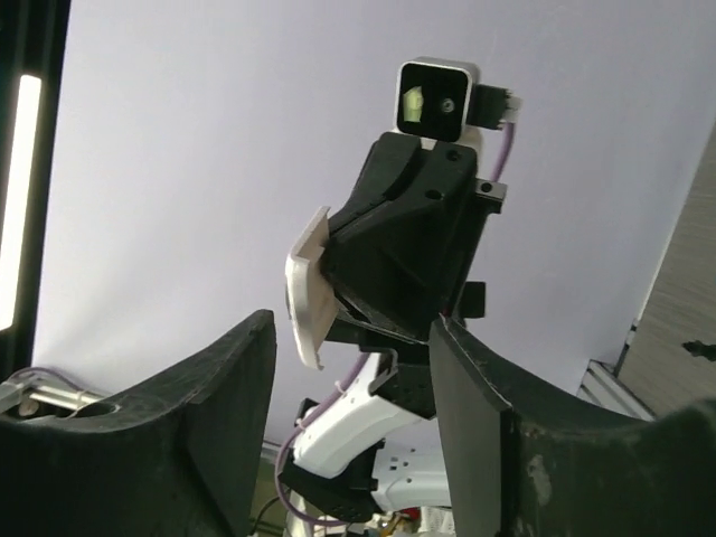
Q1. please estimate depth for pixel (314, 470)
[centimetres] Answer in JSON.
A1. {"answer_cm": 50.5}

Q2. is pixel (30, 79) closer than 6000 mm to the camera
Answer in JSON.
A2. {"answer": true}

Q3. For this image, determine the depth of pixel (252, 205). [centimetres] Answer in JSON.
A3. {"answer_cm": 77.0}

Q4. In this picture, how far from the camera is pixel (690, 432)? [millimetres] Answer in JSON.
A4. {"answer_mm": 38}

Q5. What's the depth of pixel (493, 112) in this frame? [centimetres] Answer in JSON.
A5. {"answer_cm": 27.7}

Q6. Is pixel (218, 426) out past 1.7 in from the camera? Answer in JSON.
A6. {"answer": true}

